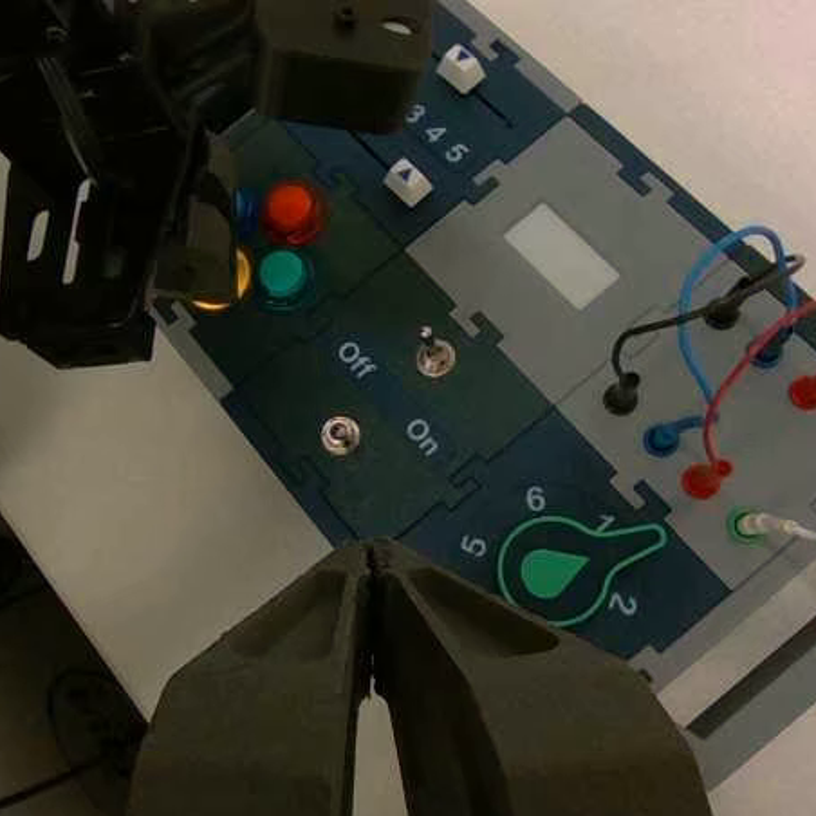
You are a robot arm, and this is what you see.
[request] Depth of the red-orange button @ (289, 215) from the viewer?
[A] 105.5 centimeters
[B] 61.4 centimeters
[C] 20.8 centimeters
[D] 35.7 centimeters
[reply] D
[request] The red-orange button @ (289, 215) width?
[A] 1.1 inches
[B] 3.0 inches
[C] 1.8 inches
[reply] A
